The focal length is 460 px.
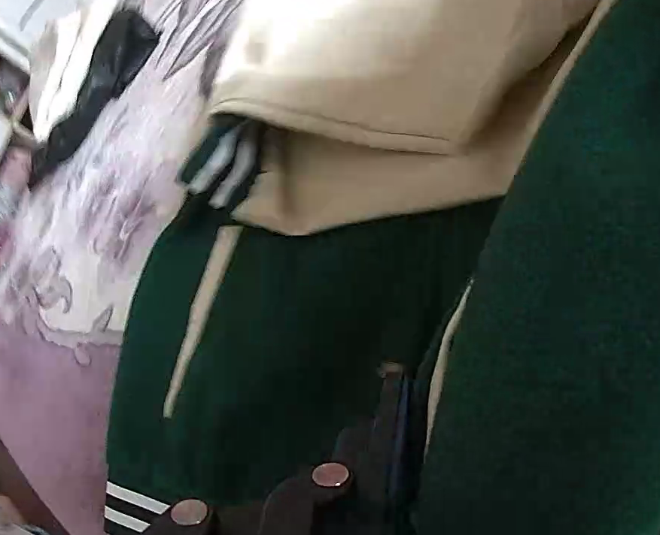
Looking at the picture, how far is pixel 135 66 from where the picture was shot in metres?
0.70

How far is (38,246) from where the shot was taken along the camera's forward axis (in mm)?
688

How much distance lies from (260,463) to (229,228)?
0.18 meters

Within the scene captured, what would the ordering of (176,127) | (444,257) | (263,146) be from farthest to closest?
(176,127), (263,146), (444,257)

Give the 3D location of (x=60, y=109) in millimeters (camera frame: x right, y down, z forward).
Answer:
(-486, -264, 671)

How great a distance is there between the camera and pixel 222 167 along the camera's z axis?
330 millimetres

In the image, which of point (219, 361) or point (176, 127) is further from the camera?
point (176, 127)

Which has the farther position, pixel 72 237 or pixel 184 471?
pixel 72 237

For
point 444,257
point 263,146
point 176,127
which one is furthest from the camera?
point 176,127

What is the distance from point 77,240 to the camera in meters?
0.59

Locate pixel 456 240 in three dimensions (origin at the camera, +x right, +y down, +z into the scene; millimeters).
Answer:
(71, -15, 254)

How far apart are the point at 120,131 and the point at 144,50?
0.576 feet

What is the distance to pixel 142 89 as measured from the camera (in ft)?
2.15

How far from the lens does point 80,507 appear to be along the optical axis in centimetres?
40.3

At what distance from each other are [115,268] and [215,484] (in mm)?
301

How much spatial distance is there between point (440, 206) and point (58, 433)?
1.680ft

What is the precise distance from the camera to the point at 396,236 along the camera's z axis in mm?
278

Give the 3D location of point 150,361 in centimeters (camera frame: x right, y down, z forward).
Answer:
(-15.5, 7.8, 36.4)

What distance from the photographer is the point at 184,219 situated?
0.41 meters

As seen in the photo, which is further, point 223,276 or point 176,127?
point 176,127

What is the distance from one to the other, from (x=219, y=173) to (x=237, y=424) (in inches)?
6.95

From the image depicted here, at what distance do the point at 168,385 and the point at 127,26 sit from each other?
655 millimetres

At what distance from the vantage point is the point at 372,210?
0.29m
